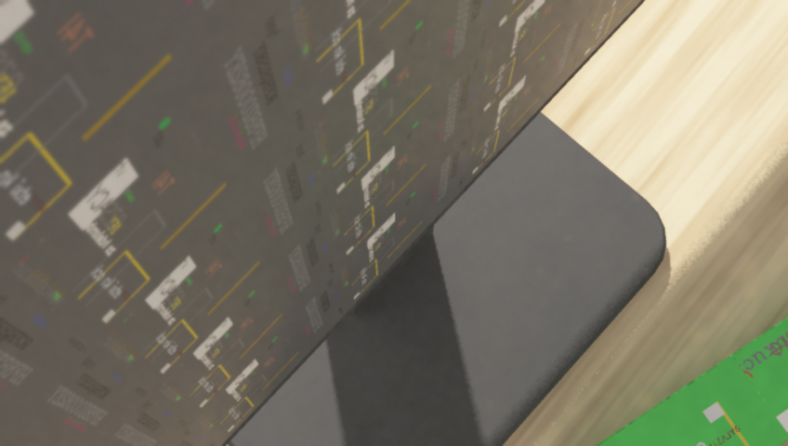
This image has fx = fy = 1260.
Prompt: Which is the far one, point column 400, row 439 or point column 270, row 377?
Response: point column 400, row 439

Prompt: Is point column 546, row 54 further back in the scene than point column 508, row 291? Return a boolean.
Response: false

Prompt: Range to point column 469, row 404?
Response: 58.0 cm

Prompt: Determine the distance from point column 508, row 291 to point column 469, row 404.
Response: 5.7 cm

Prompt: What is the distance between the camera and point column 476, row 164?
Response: 50.8 cm

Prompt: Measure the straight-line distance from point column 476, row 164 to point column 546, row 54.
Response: 6.2 cm

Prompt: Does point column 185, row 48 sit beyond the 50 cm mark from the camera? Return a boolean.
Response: false

